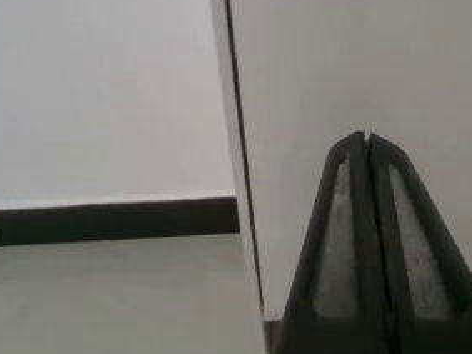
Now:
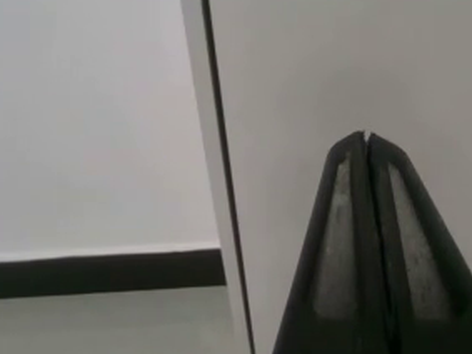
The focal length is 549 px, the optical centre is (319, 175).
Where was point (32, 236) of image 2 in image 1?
[57, 184]
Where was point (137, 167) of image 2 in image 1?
[153, 118]
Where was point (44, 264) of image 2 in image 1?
[67, 211]
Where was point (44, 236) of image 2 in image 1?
[67, 184]
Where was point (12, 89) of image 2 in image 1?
[44, 45]
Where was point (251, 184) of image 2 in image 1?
[260, 88]
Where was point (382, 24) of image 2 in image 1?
out of view
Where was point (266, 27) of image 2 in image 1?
out of view
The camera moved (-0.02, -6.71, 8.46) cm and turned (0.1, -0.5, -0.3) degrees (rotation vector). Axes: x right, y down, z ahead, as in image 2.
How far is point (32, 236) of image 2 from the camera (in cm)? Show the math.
In image 1: (57, 184)
Lens distortion: small
With the camera's turn undone = (57, 184) rotated by (-0.1, 0.5, 0.3) degrees = (63, 184)
Shift in y = 184 − 236 = -52 px
Pixels from centre = 184 − 175 = 9 px
Depth = (focal length × move down − pixels from centre × move ahead) / shift = (549 × (-6.71) − 9 × 8.46) / (-52) = (-3683.79 − 76.14) / (-52) = -3759.93 / (-52) = 72.3 cm
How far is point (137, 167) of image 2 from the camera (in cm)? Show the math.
In image 1: (153, 118)
Lens distortion: small
With the camera's turn undone = (153, 118) rotated by (-0.1, 0.5, 0.3) degrees = (159, 118)
Shift in y = 118 − 167 = -49 px
Pixels from centre = 118 − 175 = -57 px
Depth = (focal length × move down − pixels from centre × move ahead) / shift = (549 × (-6.71) − (-57) × 8.46) / (-49) = (-3683.79 − (-482.22)) / (-49) = -3201.57 / (-49) = 65.3 cm
